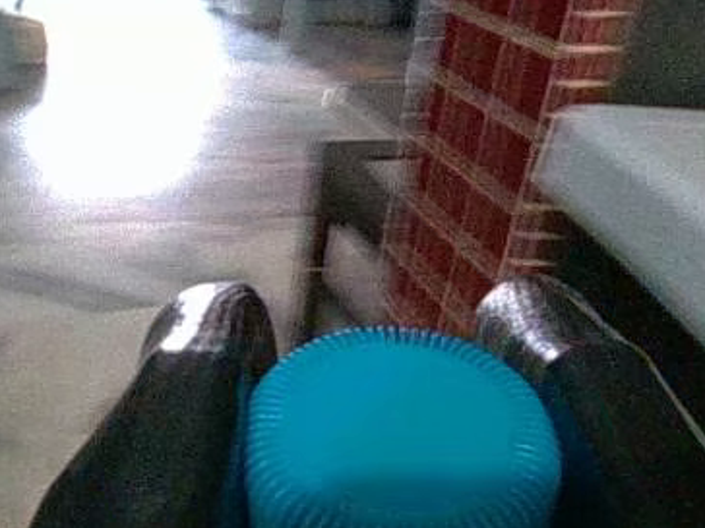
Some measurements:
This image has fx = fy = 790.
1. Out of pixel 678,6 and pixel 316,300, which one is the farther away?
That would be pixel 316,300.
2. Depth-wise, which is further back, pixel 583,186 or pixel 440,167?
It would be pixel 440,167.
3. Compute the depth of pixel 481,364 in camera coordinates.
Roughly 75mm.
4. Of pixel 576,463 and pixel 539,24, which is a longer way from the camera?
That would be pixel 539,24.
